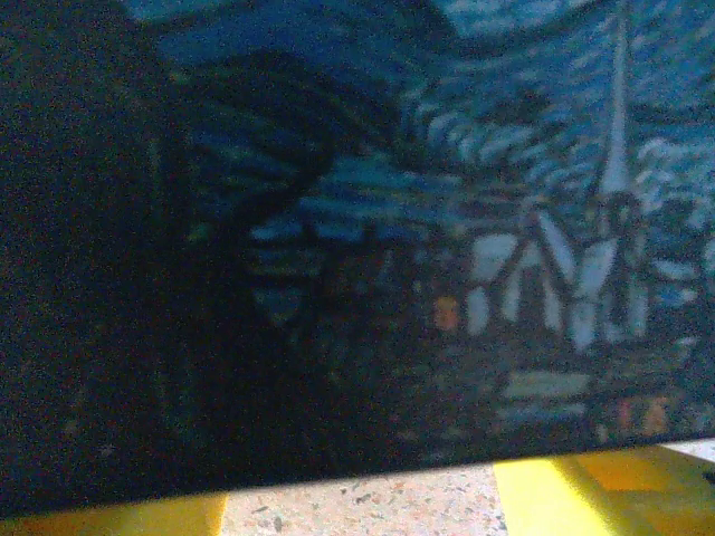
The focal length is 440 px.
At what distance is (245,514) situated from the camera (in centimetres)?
10.6

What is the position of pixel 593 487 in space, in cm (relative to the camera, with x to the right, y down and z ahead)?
(3.3, 3.0, 5.9)

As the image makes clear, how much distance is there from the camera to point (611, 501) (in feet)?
0.183

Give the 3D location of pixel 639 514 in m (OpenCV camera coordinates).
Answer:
(0.036, 0.031, 0.055)

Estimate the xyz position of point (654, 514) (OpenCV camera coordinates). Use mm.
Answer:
(38, 32, 56)

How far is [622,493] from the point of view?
0.192ft

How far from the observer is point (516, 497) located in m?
0.081

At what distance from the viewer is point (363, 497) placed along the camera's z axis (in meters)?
0.113

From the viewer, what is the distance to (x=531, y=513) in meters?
0.074

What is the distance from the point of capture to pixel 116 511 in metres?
0.054

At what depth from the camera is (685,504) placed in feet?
0.186

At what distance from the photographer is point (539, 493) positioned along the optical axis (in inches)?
2.79
